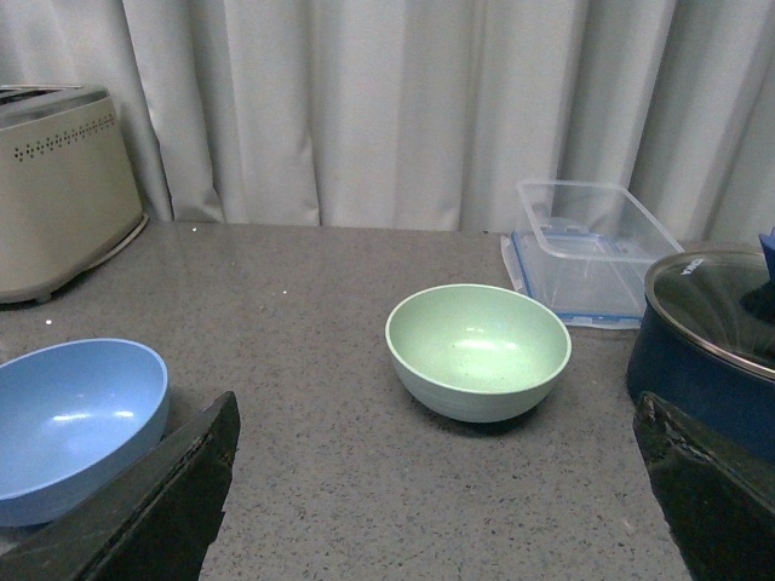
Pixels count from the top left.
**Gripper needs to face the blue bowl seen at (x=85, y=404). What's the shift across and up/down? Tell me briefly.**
Approximately 23.4 cm to the left and 17.9 cm down.

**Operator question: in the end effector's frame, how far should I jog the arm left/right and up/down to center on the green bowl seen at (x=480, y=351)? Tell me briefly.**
It's 7.0 cm to the right and 17.8 cm down.

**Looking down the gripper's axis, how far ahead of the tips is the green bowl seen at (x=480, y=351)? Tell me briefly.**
Around 25.9 cm forward.

